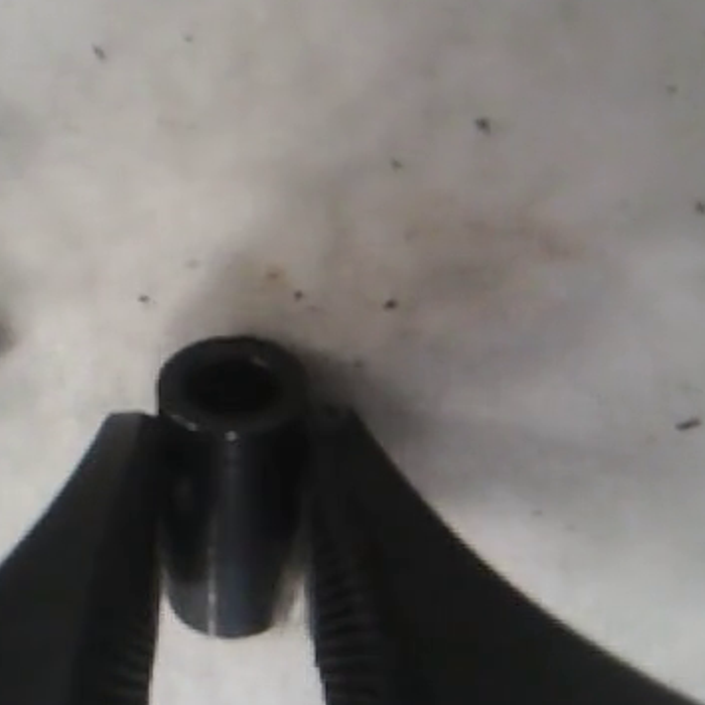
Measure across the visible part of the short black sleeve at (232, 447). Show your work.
Physical span ≈ 3.7 cm
Opposite edges: (232, 336), (232, 638)
Span in the image = 638 − 336 = 302 px
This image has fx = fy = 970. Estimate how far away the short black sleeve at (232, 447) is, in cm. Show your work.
Depth = focal length × physical span / span in the image = 970 × 3.7 / 302 = 11.9 cm
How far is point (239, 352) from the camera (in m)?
0.114
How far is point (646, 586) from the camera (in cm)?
11.5
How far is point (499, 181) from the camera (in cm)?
9.9
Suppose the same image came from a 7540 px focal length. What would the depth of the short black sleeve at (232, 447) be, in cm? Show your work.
Depth = focal length × physical span / span in the image = 7540 × 3.7 / 302 = 92.4 cm
